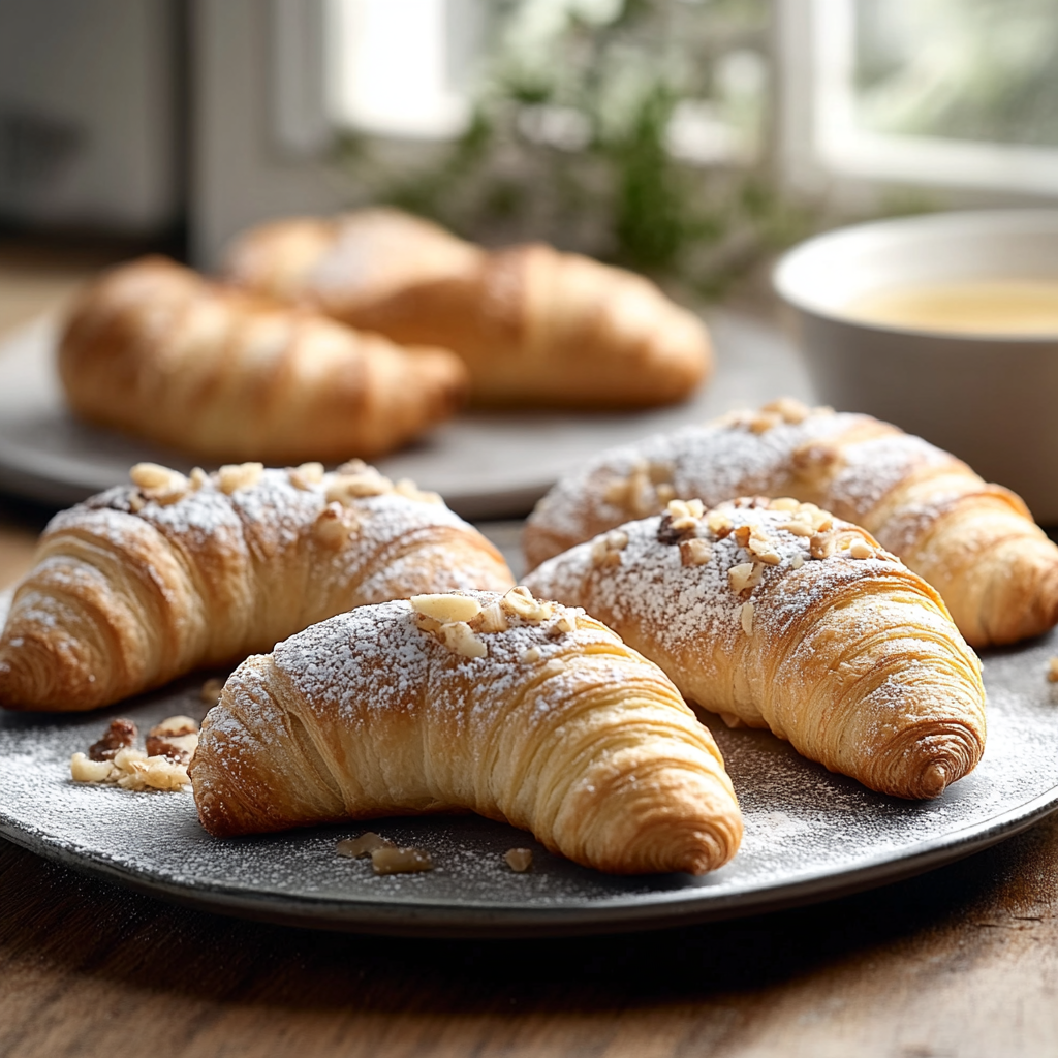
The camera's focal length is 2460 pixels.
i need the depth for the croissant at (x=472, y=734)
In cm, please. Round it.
55 centimetres
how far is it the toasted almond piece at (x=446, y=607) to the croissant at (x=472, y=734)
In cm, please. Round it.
3 centimetres
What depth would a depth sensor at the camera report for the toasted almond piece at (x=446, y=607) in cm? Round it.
56 centimetres
